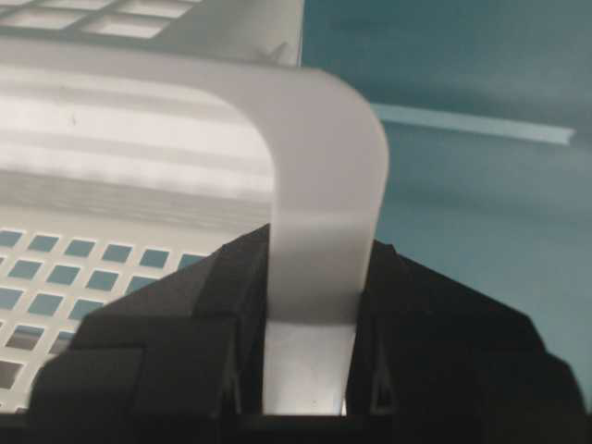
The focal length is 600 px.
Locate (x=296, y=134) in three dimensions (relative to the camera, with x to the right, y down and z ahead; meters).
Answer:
(0.001, -0.016, 0.101)

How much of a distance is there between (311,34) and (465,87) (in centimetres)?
11.9

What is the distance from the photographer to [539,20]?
0.409 metres

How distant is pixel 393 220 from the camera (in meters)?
0.508

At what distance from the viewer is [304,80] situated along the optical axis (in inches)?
3.80

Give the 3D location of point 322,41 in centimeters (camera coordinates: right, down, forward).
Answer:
(2.2, -13.7, 43.5)

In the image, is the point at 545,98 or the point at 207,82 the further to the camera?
the point at 545,98

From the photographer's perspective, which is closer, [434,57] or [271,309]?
[271,309]

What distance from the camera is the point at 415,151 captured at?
47.2 centimetres

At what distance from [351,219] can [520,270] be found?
0.453 metres

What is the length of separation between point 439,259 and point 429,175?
0.273 feet

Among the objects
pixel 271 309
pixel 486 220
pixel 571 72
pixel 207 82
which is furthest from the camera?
pixel 486 220

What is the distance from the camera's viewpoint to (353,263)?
0.370 ft

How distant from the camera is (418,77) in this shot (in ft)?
1.445

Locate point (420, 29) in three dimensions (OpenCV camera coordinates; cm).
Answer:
(9.0, -14.1, 42.2)

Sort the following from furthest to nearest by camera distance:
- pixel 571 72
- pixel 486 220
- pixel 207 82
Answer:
pixel 486 220 → pixel 571 72 → pixel 207 82

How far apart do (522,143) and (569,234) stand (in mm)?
94

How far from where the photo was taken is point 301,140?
0.101 metres

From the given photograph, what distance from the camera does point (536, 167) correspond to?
46.7 cm

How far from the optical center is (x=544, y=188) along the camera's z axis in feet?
1.558

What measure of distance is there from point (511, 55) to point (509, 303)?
0.741ft

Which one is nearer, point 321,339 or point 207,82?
point 207,82

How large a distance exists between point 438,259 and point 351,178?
1.435 ft
